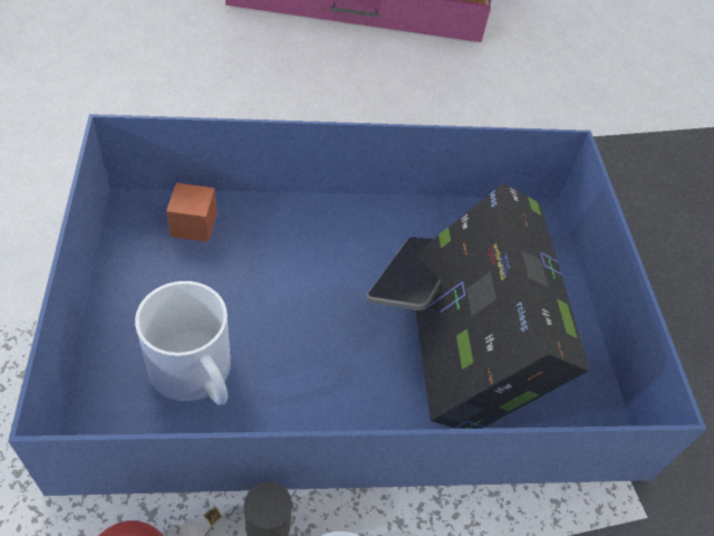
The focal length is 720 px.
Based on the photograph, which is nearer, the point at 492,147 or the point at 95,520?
the point at 95,520

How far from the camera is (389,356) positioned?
2.633 feet

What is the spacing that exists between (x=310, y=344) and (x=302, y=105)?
129.5cm

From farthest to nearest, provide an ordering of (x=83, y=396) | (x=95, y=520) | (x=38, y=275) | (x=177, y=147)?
(x=38, y=275), (x=177, y=147), (x=83, y=396), (x=95, y=520)

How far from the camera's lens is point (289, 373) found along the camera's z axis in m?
0.777

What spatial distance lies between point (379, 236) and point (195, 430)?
1.095 ft

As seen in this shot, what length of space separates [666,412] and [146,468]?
19.54 inches

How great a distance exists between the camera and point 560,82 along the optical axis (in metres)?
2.160

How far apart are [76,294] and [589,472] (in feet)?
1.831

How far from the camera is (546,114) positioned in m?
2.059

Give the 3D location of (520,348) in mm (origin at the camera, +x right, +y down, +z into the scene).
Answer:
(149, 74, 660)

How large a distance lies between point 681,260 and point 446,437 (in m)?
0.488

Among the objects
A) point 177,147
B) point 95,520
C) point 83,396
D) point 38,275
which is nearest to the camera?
point 95,520

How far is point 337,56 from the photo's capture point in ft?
6.994

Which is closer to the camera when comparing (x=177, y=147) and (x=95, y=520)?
(x=95, y=520)

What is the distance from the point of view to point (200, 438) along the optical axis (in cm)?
60.0

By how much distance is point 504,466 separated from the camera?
0.689 meters

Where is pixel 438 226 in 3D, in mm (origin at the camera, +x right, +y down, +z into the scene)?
(106, -54, 931)

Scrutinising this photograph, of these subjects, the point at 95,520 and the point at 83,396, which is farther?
the point at 83,396

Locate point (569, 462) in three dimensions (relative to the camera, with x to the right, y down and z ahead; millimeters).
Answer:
(204, 187, 693)

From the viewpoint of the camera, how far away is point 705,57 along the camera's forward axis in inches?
91.17

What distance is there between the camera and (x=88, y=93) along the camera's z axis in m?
1.927

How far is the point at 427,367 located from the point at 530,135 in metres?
0.330
